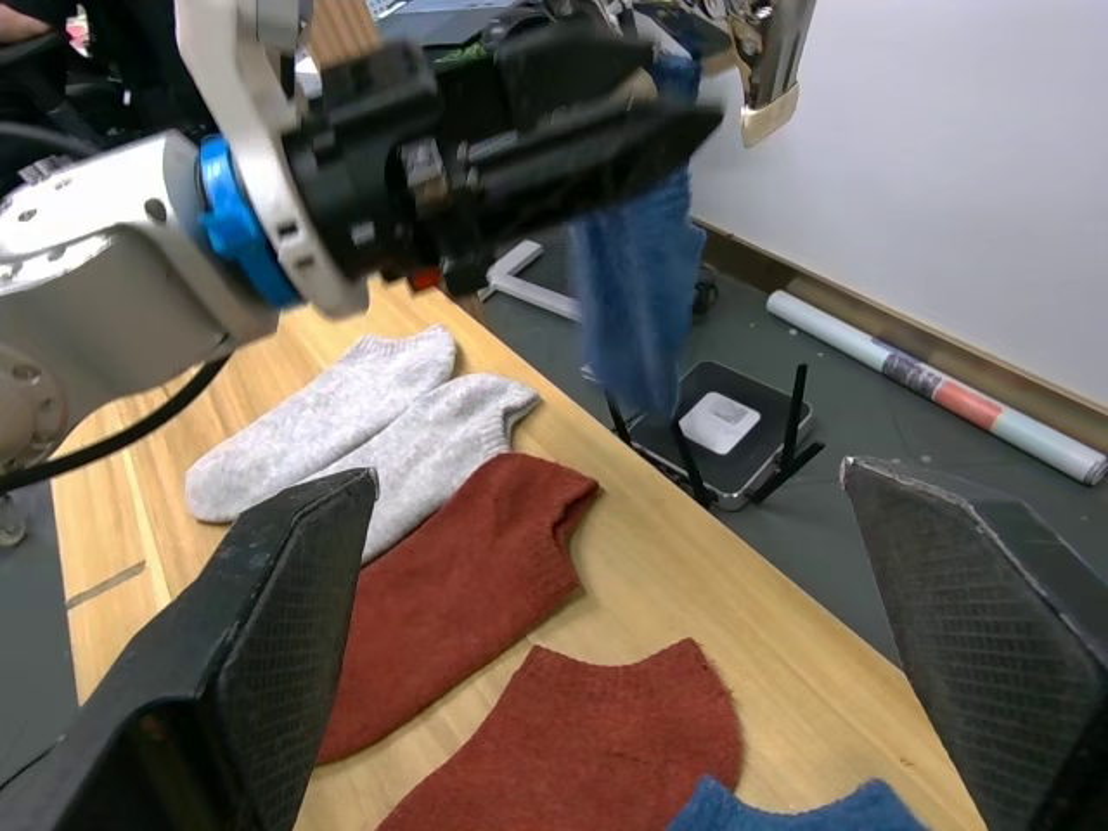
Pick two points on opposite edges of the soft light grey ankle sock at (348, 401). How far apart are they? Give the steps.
True size ~ 18.8 cm
Edges: (194, 515), (446, 329)
Size in the image = sqrt((446 - 194)**2 + (515 - 329)**2) = 313 px
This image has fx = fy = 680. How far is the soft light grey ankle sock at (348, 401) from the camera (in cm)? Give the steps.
Distance from the camera = focal length * true size / size in the image = 680 * 18.8 / 313 = 40.8 cm
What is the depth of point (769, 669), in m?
0.263
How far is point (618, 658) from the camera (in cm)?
28.2
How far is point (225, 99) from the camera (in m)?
0.157
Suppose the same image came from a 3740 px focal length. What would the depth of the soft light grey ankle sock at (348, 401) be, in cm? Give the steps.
Distance from the camera = focal length * true size / size in the image = 3740 * 18.8 / 313 = 224.6 cm
